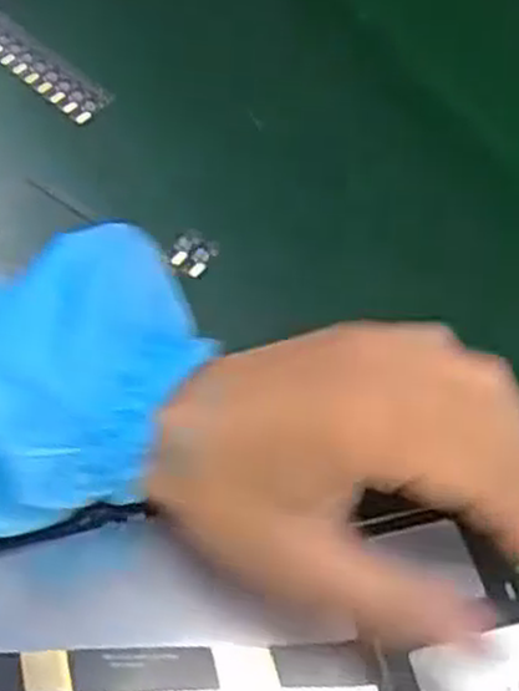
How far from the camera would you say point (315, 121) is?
0.474 m

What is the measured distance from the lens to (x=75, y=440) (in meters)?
0.285

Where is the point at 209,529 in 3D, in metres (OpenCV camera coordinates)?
(-0.016, 0.056, 0.290)

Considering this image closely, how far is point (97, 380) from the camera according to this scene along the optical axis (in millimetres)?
287

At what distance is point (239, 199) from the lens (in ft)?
1.631

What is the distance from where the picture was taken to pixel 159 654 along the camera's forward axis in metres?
0.305

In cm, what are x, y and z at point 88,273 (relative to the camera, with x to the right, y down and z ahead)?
(-5.4, -2.3, 29.6)

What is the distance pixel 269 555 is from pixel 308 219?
0.823 ft

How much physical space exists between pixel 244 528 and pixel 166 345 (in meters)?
0.063

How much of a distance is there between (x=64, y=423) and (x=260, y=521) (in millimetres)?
65

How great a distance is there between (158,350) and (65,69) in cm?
24.2

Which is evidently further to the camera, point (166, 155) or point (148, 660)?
point (166, 155)

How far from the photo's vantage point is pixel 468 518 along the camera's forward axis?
0.908 ft

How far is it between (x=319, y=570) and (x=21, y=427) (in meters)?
0.097

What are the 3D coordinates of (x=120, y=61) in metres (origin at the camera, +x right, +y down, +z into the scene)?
(-0.074, -0.149, 0.493)

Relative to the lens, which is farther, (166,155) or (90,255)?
(166,155)

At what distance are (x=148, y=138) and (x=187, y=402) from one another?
0.235 metres

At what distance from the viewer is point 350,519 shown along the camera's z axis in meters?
0.280

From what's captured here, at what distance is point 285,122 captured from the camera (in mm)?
475

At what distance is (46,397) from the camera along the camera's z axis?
0.282 meters
